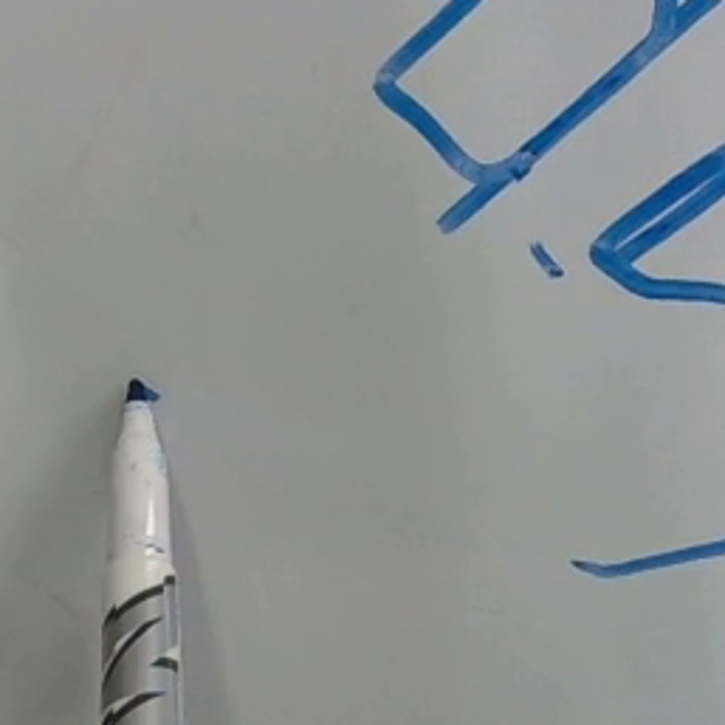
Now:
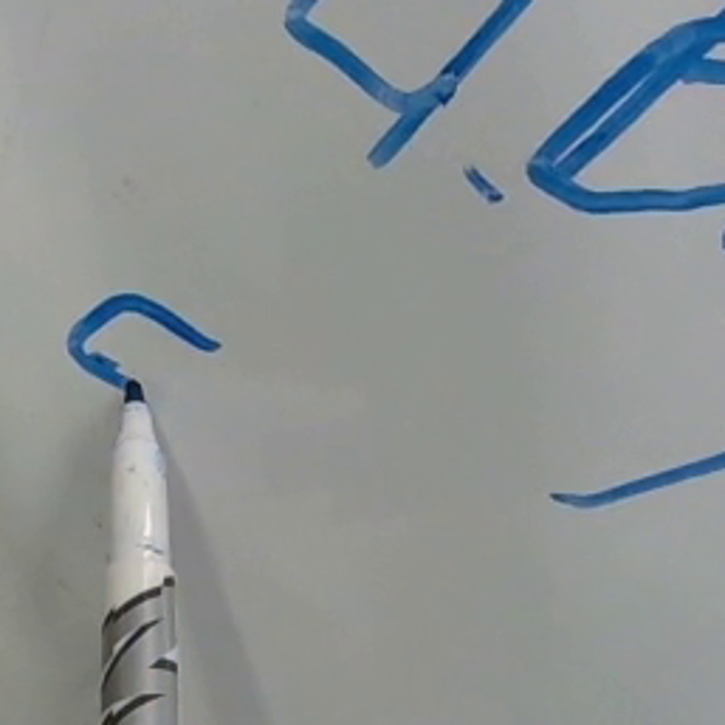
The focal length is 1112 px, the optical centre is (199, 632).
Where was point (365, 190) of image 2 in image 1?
[429, 253]
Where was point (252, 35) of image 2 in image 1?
[341, 93]
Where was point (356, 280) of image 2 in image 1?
[410, 339]
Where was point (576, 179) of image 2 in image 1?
[635, 264]
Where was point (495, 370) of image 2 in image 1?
[534, 438]
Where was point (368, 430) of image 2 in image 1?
[402, 484]
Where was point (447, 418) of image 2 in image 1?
[481, 480]
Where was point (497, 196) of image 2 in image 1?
[558, 272]
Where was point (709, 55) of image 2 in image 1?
out of view
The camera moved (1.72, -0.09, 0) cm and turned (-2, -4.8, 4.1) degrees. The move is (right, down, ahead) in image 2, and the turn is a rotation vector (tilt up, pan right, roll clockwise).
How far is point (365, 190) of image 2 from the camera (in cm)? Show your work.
In image 1: (429, 253)
Lens distortion: small
With the camera's turn undone = (429, 253) rotated by (2, 4.8, -4.1) degrees = (501, 181)
Shift in x = 501 − 365 = 136 px
Pixels from centre = 501 − 199 = 302 px
Depth = (focal length × move right − pixels from centre × move ahead) ÷ shift = (1112 × 1.72 − 302 × 0) ÷ 136 = (1912.64 − 0) ÷ 136 = 1912.64 ÷ 136 = 14.1 cm
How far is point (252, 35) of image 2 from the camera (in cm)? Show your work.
In image 1: (341, 93)
Lens distortion: small
With the camera's turn undone = (341, 93) rotated by (2, 4.8, -4.1) degrees = (398, 24)
Shift in x = 398 − 252 = 146 px
Pixels from centre = 398 − 199 = 199 px
Depth = (focal length × move right − pixels from centre × move ahead) ÷ shift = (1112 × 1.72 − 199 × 0) ÷ 146 = (1912.64 − 0) ÷ 146 = 1912.64 ÷ 146 = 13.1 cm
